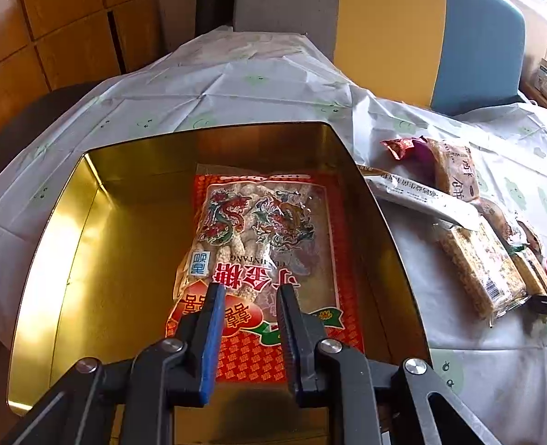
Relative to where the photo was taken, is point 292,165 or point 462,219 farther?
point 292,165

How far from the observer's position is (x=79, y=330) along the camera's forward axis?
0.183m

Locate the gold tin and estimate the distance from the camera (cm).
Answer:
(76,264), 22.4 cm

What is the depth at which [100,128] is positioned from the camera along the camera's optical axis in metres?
0.384

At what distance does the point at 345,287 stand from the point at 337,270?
0.58 inches

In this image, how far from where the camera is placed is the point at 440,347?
0.182m

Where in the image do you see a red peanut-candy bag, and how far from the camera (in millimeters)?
(265, 245), 223 millimeters

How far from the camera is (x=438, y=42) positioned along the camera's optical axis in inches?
26.95

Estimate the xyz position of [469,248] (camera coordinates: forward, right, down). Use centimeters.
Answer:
(22.0, 18.7, 2.5)

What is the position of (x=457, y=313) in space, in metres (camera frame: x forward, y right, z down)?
(0.200, 0.162, 0.079)

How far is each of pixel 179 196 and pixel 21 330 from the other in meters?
0.201

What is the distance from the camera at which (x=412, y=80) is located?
0.803 metres

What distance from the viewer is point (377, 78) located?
2.740ft

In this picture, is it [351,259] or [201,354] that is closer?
[201,354]

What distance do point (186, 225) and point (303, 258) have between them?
4.52 inches

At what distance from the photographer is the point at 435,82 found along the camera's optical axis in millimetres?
778

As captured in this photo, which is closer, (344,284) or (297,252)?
(344,284)

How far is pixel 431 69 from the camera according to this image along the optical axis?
29.71 inches

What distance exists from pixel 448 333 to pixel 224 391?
18.1 cm
